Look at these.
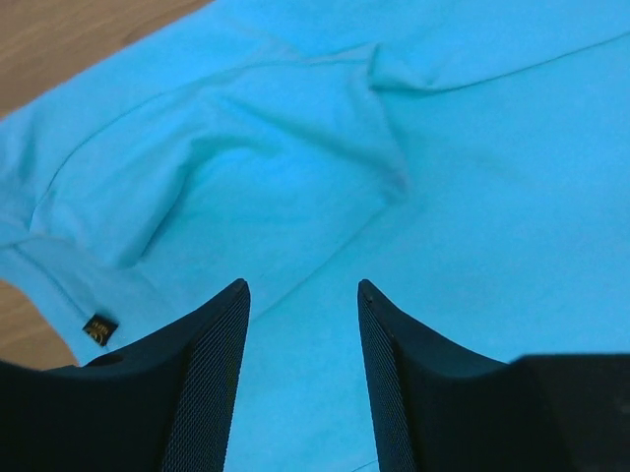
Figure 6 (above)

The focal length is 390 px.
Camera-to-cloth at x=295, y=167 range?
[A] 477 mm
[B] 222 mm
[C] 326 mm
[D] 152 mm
[B]
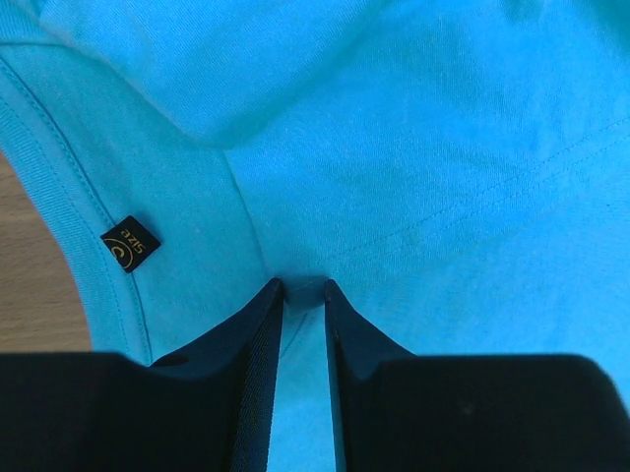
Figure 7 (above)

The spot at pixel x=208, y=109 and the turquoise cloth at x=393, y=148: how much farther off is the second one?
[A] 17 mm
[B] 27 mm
[B]
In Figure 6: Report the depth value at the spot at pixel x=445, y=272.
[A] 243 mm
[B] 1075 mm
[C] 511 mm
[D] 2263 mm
[A]
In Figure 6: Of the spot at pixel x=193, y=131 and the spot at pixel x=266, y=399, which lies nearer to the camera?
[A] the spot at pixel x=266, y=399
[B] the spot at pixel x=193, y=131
[B]
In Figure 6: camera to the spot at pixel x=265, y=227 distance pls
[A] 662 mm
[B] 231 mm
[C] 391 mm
[B]
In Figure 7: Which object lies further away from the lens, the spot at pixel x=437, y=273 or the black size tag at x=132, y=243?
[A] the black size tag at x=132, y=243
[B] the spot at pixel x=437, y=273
[B]
